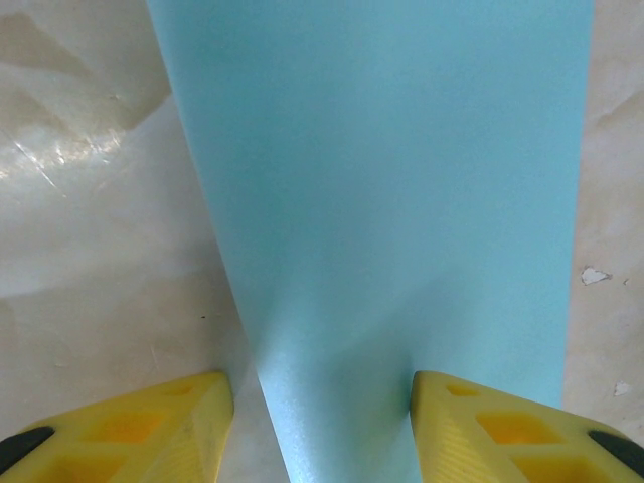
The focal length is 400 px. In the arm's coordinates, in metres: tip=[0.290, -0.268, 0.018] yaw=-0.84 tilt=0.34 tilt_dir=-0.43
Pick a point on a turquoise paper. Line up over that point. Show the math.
Turquoise paper: pixel (385, 145)
Going straight down, the gripper lands at: (318, 389)
Gap right in the picture: about 0.014 m
Gap up in the picture: about 0.056 m
Picture right, in the arm's axes = (cos(yaw), sin(yaw)) = (cos(-0.84), sin(-0.84)) = (0.667, -0.745)
Picture up, in the arm's axes = (-sin(yaw), cos(yaw)) = (0.745, 0.667)
Move = gap right * picture right + gap up * picture up = 0.014 * (0.667, -0.745) + 0.056 * (0.745, 0.667) = (0.051, 0.027) m
Goal = tip + move = (0.290, -0.268) + (0.051, 0.027) = (0.341, -0.241) m
Length of the move = sqrt(0.051^2 + 0.027^2) = 0.058 m
Lined up already (within 0.02 m)? 0.058 >= 0.02, so no
